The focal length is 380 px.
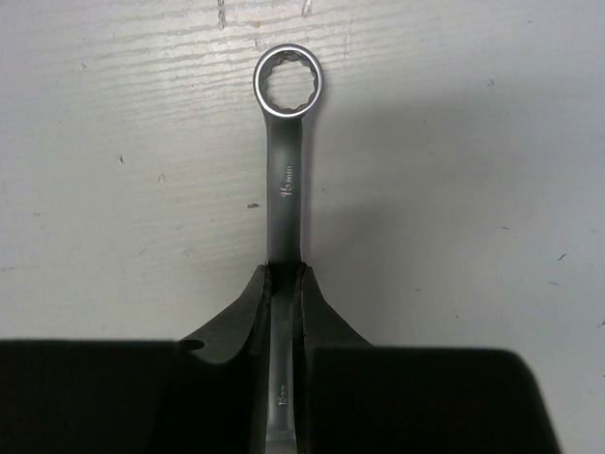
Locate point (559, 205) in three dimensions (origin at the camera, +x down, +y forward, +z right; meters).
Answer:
(-0.008, 0.138, 0.095)

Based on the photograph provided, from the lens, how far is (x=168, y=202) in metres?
0.143

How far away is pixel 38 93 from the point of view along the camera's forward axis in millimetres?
133

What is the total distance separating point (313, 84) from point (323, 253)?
0.062 metres

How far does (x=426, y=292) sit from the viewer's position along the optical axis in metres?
0.151

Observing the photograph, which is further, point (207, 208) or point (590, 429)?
point (590, 429)

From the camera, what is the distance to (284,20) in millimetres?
123

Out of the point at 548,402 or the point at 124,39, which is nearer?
the point at 124,39

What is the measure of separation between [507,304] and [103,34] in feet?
0.589

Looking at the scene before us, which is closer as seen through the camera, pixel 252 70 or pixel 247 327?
pixel 247 327

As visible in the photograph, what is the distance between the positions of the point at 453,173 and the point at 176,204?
0.339 ft

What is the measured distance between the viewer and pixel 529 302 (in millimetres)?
151

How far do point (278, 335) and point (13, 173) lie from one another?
0.389ft

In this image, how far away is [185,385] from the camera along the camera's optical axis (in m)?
0.042

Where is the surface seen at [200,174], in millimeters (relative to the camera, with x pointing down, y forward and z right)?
(-19, 139, -38)

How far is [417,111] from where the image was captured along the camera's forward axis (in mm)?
130

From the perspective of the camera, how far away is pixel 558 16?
0.120m
